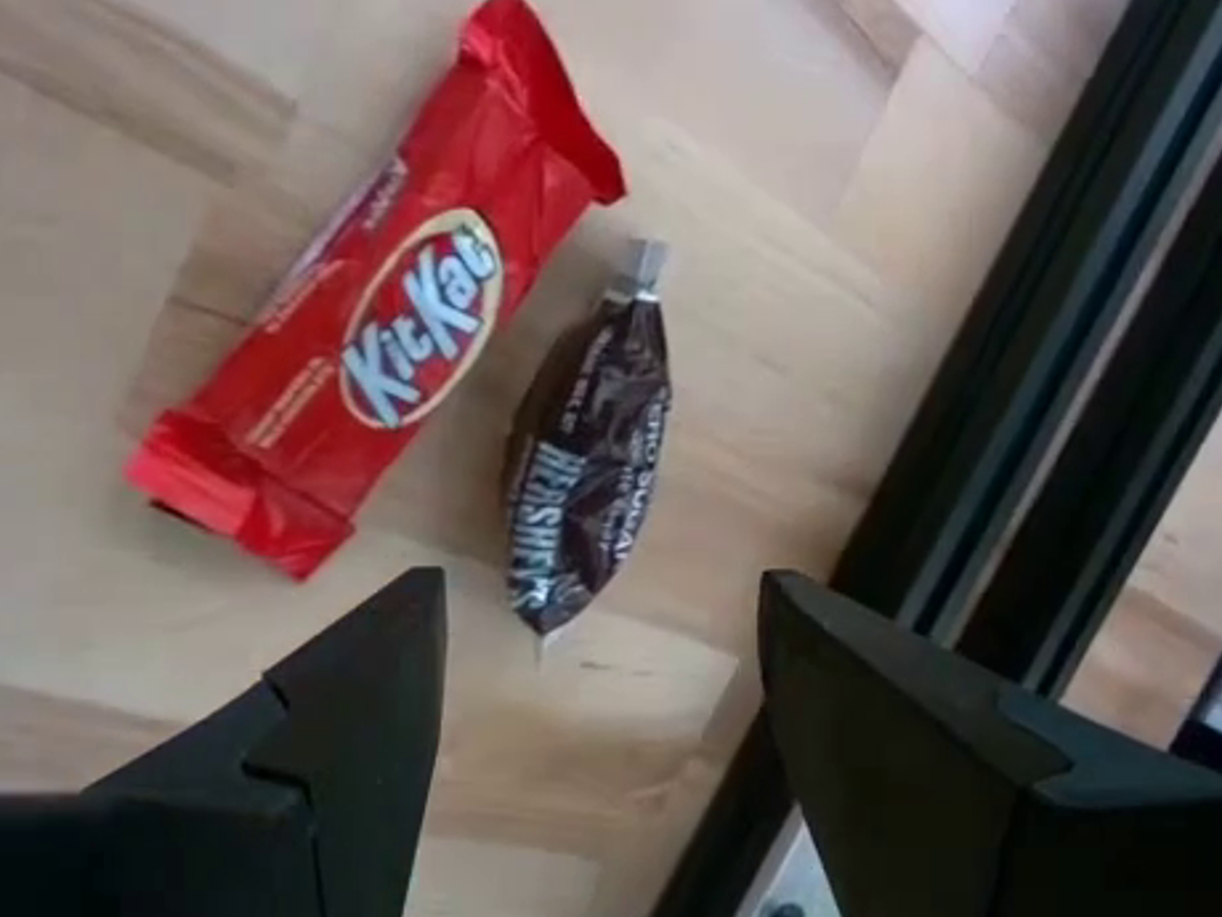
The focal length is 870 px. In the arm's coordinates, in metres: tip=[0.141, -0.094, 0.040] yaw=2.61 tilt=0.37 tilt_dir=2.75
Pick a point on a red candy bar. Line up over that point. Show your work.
Red candy bar: pixel (266, 458)
Spot straight below the gripper: (499, 492)
Gap right in the image ~ -0.039 m
Gap up in the image ~ 0.011 m
Image right, in the arm's axes = (cos(yaw), sin(yaw)) = (cos(2.61), sin(2.61)) = (-0.862, 0.507)
Image up, in the arm's axes = (-sin(yaw), cos(yaw)) = (-0.507, -0.862)
Move = gap right * image right + gap up * image up = -0.039 * (-0.862, 0.507) + 0.011 * (-0.507, -0.862) = (0.028, -0.029) m
New position = tip + move = (0.141, -0.094) + (0.028, -0.029) = (0.169, -0.123) m
Length of the move = sqrt(0.028**2 + (-0.029)**2) = 0.040 m
Lined up to begin with (within 0.02 m)? 0.040 >= 0.02, so no
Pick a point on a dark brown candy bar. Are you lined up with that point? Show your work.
Dark brown candy bar: pixel (585, 439)
Spot straight below the gripper: (499, 492)
Gap right in the image ~ 0.015 m
Gap up in the image ~ 0.010 m
Image right, in the arm's axes = (cos(yaw), sin(yaw)) = (cos(2.61), sin(2.61)) = (-0.862, 0.507)
Image up, in the arm's axes = (-sin(yaw), cos(yaw)) = (-0.507, -0.862)
Move = gap right * image right + gap up * image up = 0.015 * (-0.862, 0.507) + 0.010 * (-0.507, -0.862) = (-0.018, -0.001) m
New position = tip + move = (0.141, -0.094) + (-0.018, -0.001) = (0.123, -0.095) m
Length of the move = sqrt((-0.018)**2 + (-0.001)**2) = 0.018 m
Lined up (within 0.02 m)? 0.018 < 0.02, so yes
